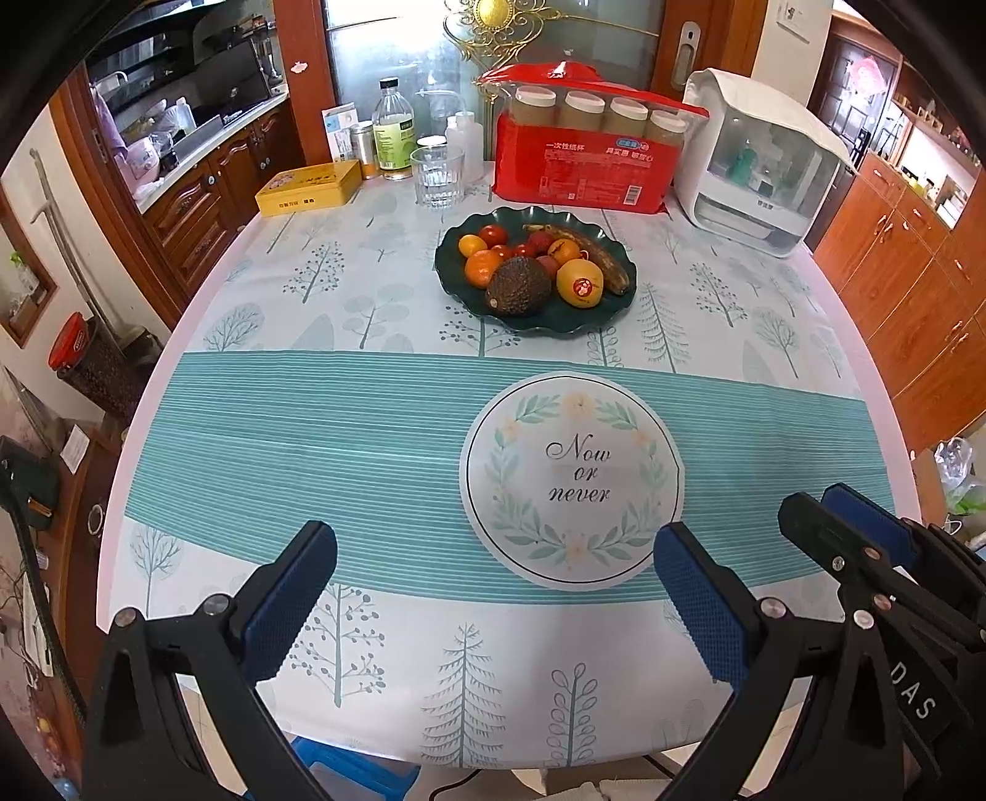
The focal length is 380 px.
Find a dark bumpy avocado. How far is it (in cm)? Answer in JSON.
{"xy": [516, 287], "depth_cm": 35.9}
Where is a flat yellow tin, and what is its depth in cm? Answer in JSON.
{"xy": [309, 188], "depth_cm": 50.2}
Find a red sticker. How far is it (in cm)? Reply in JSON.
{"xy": [580, 284], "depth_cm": 37.4}
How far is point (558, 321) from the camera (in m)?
0.399
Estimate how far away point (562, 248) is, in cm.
41.1
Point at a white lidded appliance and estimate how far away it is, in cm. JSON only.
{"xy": [765, 179], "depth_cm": 40.8}
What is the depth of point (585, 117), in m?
0.385
